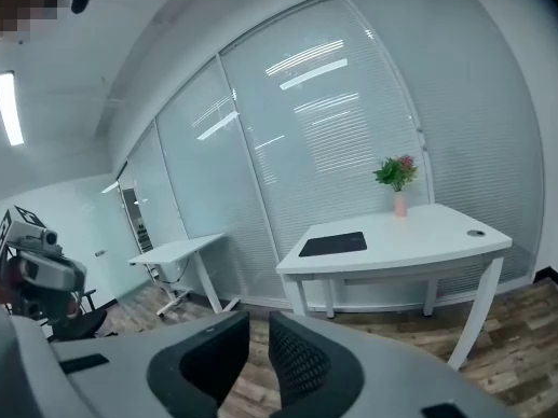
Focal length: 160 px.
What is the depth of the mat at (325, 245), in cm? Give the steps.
Real size: about 26.8 cm
Edges: (302, 249), (365, 240)
Size in the image = sqrt((365 - 302)^2 + (249 - 240)^2) = 64 px
Depth = focal length * real size / size in the image = 160 * 26.8 / 64 = 67.0 cm
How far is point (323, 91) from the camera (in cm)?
81.8
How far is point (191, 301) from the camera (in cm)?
202.1
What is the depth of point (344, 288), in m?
1.150
